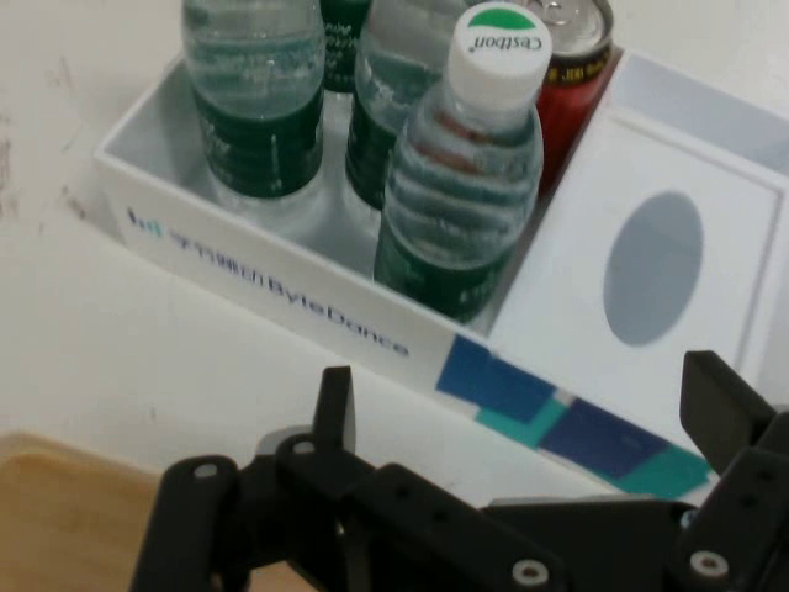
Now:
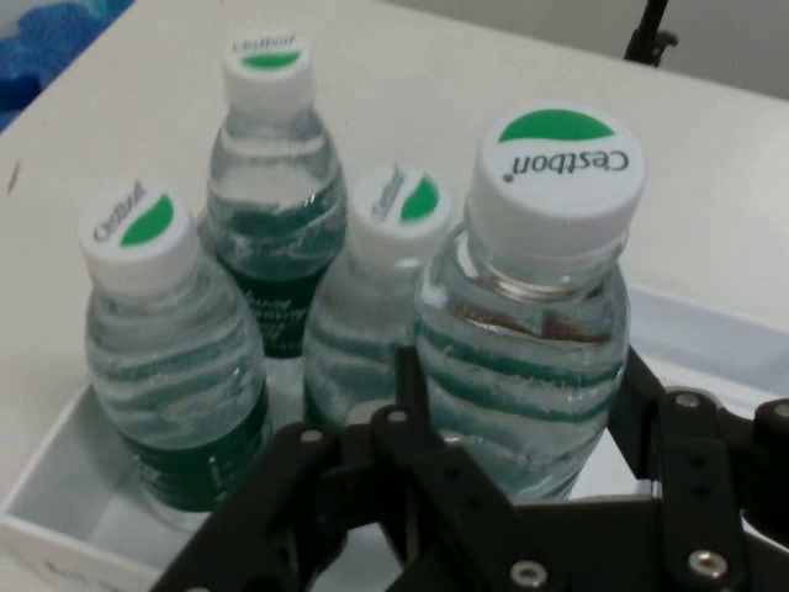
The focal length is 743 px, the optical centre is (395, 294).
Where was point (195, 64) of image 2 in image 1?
out of view
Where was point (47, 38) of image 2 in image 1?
out of view
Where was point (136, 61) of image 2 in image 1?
out of view
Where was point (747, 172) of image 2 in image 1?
out of view
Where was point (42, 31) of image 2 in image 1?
out of view
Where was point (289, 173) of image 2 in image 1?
out of view
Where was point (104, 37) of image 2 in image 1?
out of view
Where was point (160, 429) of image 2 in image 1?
[239, 98]
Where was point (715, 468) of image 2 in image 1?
on the gripper
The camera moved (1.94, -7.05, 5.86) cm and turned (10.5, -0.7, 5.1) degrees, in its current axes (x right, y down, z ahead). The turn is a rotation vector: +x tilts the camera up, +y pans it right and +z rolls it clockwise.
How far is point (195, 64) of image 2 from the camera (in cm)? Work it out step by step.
In image 1: out of view, so can't triangulate
Estimated depth ≈ 55.9 cm
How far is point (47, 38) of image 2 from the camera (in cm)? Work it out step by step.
In image 1: out of view, so can't triangulate
Estimated depth ≈ 90.6 cm
